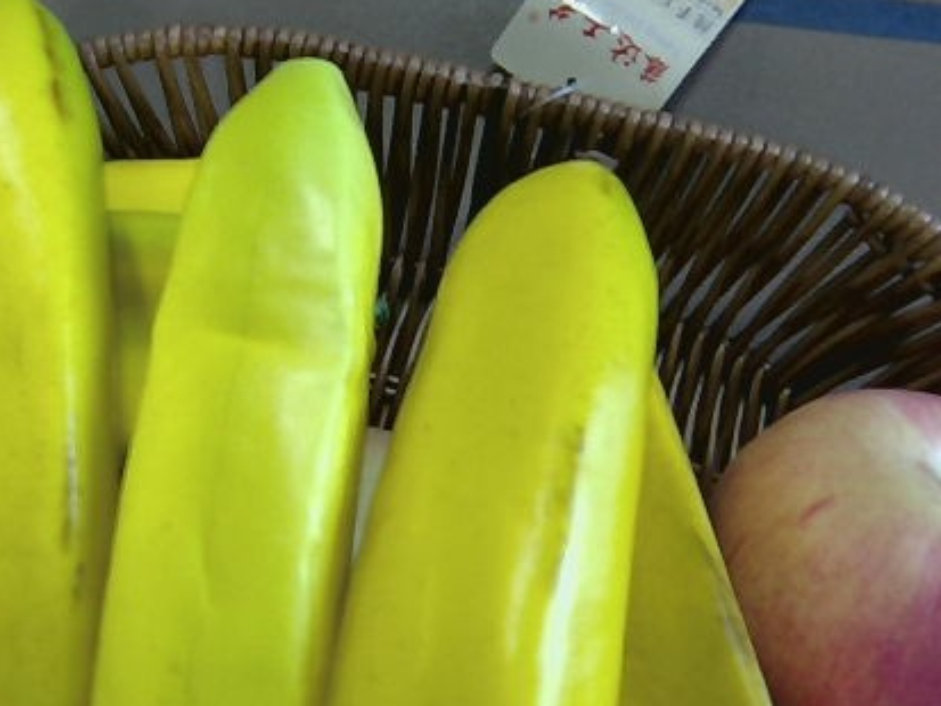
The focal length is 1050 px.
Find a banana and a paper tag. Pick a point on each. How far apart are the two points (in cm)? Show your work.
Banana: pixel (479, 659), depth ~ 14.0 cm
Paper tag: pixel (629, 5), depth ~ 25.6 cm
Offset across the image ~ 13.9 cm
Depth offset = 25.6 - 14.0 = 11.6 cm
Distance = sqrt(offset across the image**2 + depth offset**2) = sqrt(13.9**2 + 11.6**2) = 18.1 cm
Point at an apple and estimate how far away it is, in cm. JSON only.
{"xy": [903, 529], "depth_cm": 17.3}
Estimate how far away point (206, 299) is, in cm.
15.9
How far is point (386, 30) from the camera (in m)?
0.270
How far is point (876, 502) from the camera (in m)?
0.177
